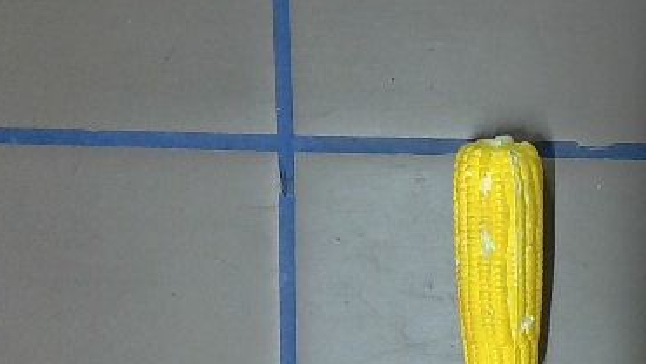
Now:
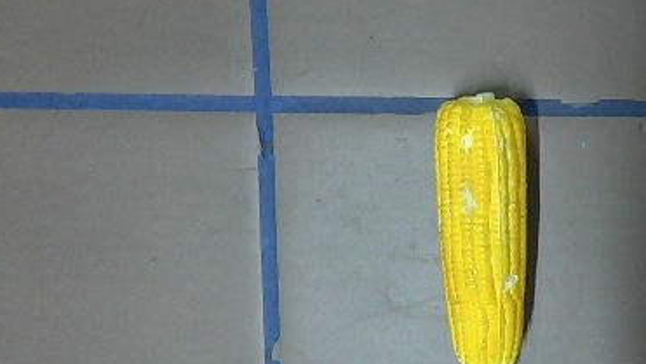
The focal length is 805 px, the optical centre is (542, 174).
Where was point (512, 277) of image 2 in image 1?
[528, 318]
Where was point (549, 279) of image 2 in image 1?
[563, 319]
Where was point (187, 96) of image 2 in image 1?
[210, 135]
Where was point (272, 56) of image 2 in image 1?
[294, 96]
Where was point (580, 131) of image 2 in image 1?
[596, 173]
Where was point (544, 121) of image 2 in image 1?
[560, 162]
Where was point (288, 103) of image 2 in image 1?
[309, 143]
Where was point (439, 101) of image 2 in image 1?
[458, 143]
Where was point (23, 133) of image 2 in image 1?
[47, 168]
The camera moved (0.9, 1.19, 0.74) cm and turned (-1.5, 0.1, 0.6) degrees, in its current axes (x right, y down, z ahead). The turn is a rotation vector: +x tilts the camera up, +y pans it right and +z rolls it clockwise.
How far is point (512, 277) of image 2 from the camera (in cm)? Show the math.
In image 1: (528, 318)
Lens distortion: small
Corrected for the turn = (528, 318) rotated by (1.5, -0.1, -0.6) degrees = (528, 296)
Parallax in y = 296 - 277 = 19 px
Pixels from centre = 296 - 174 = 122 px
Depth = (focal length × move down - pixels from centre × move ahead) / parallax = (805 × 1.19 - 122 × 0.74) / 19 = (957.95 - 90.28) / 19 = 867.67 / 19 = 45.7 cm
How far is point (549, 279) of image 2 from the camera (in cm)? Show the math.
In image 1: (563, 319)
Lens distortion: small
Corrected for the turn = (563, 319) rotated by (1.5, -0.1, -0.6) degrees = (563, 297)
Parallax in y = 297 - 279 = 18 px
Pixels from centre = 297 - 174 = 123 px
Depth = (focal length × move down - pixels from centre × move ahead) / parallax = (805 × 1.19 - 123 × 0.74) / 18 = (957.95 - 91.02) / 18 = 866.93 / 18 = 48.2 cm
